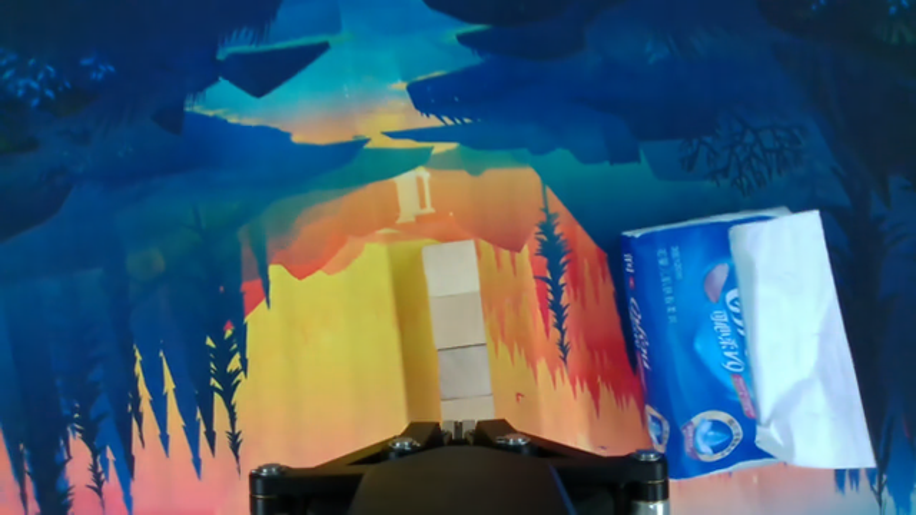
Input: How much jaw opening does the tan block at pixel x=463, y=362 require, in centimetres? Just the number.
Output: 2.7
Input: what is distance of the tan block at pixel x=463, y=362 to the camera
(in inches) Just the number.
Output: 14.3
